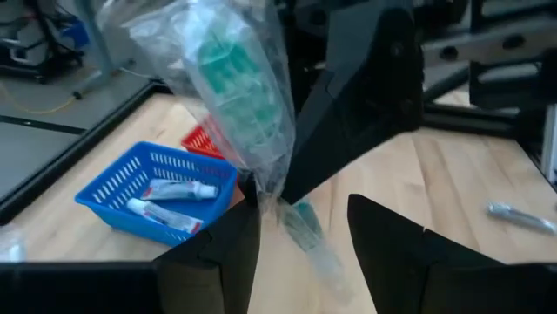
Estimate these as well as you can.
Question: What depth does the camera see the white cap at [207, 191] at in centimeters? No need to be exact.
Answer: 37 centimeters or so.

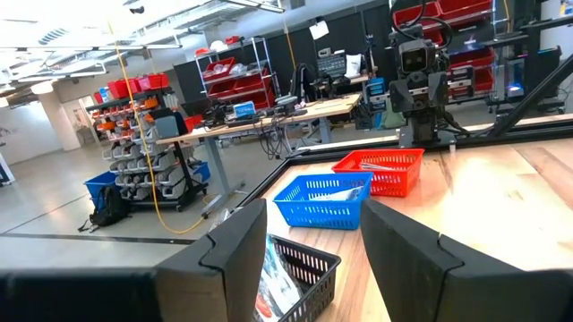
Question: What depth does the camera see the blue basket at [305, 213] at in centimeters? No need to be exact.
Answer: 48 centimeters or so.

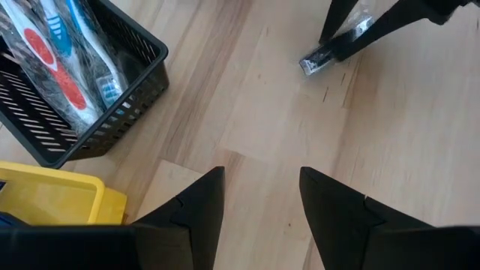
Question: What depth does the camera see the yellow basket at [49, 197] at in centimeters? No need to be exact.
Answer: 20 centimeters or so.

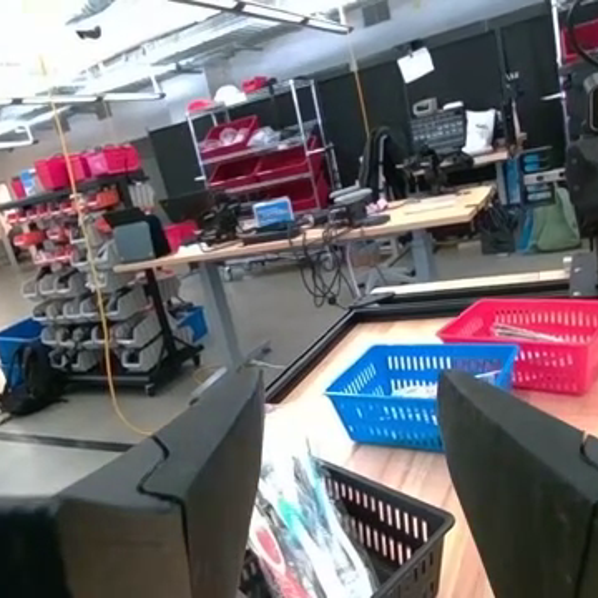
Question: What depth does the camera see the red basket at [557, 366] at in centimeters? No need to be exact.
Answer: 49 centimeters or so.

